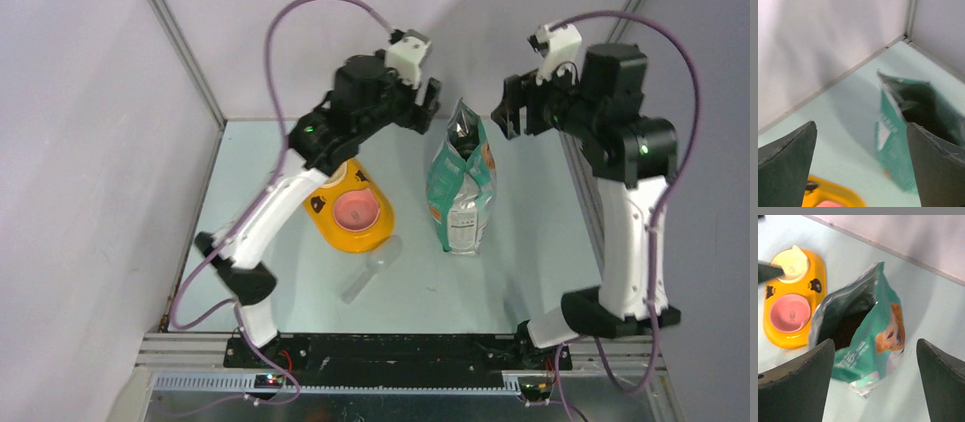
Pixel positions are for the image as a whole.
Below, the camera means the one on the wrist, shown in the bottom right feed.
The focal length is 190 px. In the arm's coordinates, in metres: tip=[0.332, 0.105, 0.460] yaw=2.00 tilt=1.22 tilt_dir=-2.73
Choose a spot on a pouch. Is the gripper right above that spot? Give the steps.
Pouch: pixel (874, 344)
Going straight down, the gripper lands at: (872, 362)
Error right in the image ~ 0.003 m
Error up in the image ~ 0.026 m
Image right, in the arm's axes = (cos(yaw), sin(yaw)) = (cos(2.00), sin(2.00)) = (-0.416, 0.909)
Image up, in the arm's axes = (-sin(yaw), cos(yaw)) = (-0.909, -0.416)
Move = error right * image right + error up * image up = 0.003 * (-0.416, 0.909) + 0.026 * (-0.909, -0.416) = (-0.025, -0.008) m
Goal = tip + move = (0.332, 0.105) + (-0.025, -0.008) = (0.307, 0.097) m
Distance to move = sqrt((-0.025)**2 + (-0.008)**2) = 0.026 m
Lined up (within 0.02 m)? 0.026 >= 0.02, so no
